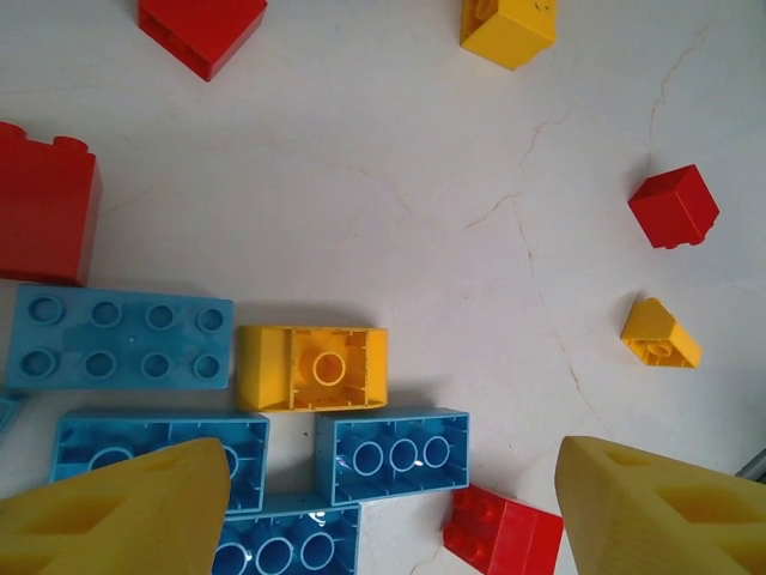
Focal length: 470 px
If the gripper's lateral error is its position minus the red lego at (x=500, y=536)'s, with leftward positive in the camera view, is that error positive or negative?
positive
From the camera's perspective, if the gripper moves sideways to knock the red lego at (x=500, y=536) aside, is the gripper side farthest from the red lego at (x=500, y=536) its right or left?
left
Would a small rightward step of the gripper, as seen by the wrist camera, shrink its side-to-side gap to the blue lego at (x=78, y=338)?
no
If this photo were flipped upside down, would the blue lego at (x=78, y=338) appear above the red lego at (x=500, y=536)?
no
Using the usual image convention with the origin at the top-left corner, which has a smaller row index: the blue brick at (x=93, y=440) or the blue lego at (x=78, y=338)?
the blue lego
Which is nearer to bumping into the bottom border of the picture: the blue brick at (x=93, y=440) or the red lego at (x=500, y=536)?
the red lego
